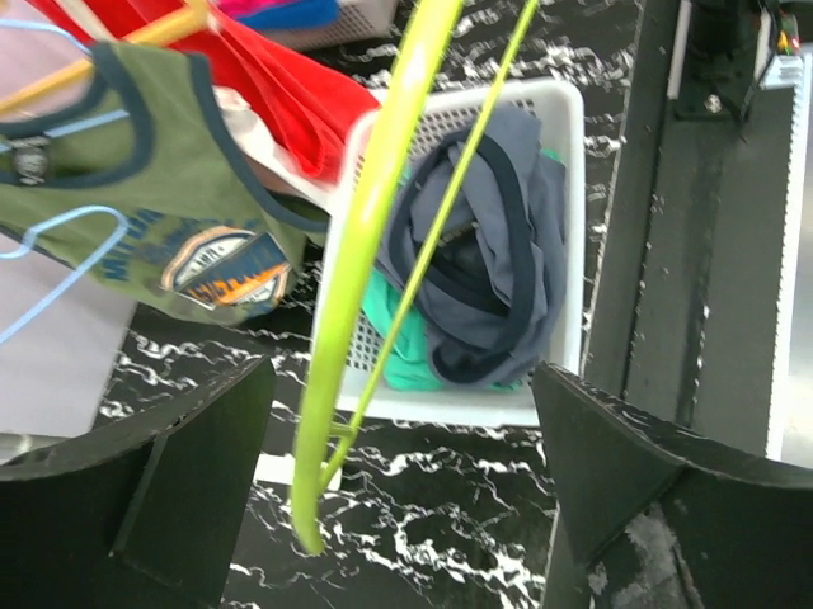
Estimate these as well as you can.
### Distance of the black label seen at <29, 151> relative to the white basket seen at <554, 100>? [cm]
48.4 cm

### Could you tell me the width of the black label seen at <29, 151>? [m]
0.034 m

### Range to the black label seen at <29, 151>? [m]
0.416 m

